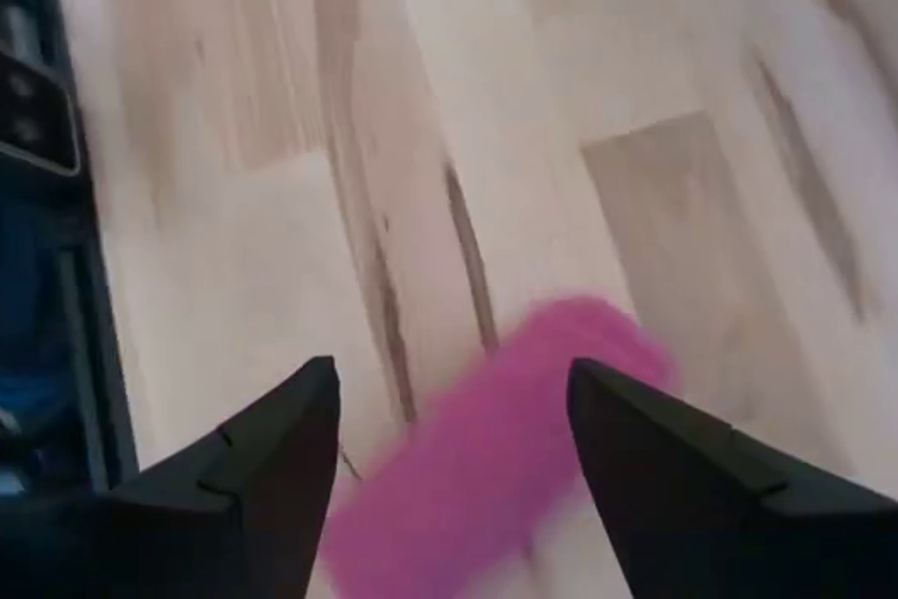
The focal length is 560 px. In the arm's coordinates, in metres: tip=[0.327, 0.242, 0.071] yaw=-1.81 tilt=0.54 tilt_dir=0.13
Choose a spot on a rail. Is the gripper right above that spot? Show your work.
Rail: at (90, 329)
Where the gripper would land: (491, 380)
Error right in the picture ≈ -0.155 m
Error up in the picture ≈ 0.019 m
Picture right, in the arm's axes = (cos(yaw), sin(yaw)) = (cos(-1.81), sin(-1.81)) = (-0.237, -0.972)
Picture up, in the arm's axes = (-sin(yaw), cos(yaw)) = (0.972, -0.237)
Move = error right · picture right + error up · picture up = -0.155 · (-0.237, -0.972) + 0.019 · (0.972, -0.237) = (0.055, 0.146) m
Goal = tip + move = (0.327, 0.242) + (0.055, 0.146) = (0.382, 0.388) m
Distance to move = √(0.055² + 0.146²) = 0.156 m
Lined up (within 0.02 m)? 0.156 ≥ 0.02, so no
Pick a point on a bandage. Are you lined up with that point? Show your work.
Bandage: at (497, 446)
Where the gripper would land: (491, 380)
Error right in the picture ≈ 0.002 m
Error up in the picture ≈ -0.021 m
Picture right, in the arm's axes = (cos(yaw), sin(yaw)) = (cos(-1.81), sin(-1.81)) = (-0.237, -0.972)
Picture up, in the arm's axes = (-sin(yaw), cos(yaw)) = (0.972, -0.237)
Move = error right · picture right + error up · picture up = 0.002 · (-0.237, -0.972) + (-0.021) · (0.972, -0.237) = (-0.021, 0.003) m
Goal = tip + move = (0.327, 0.242) + (-0.021, 0.003) = (0.306, 0.245) m
Distance to move = √((-0.021)² + 0.003²) = 0.021 m
Lined up (within 0.02 m)? 0.021 ≥ 0.02, so no
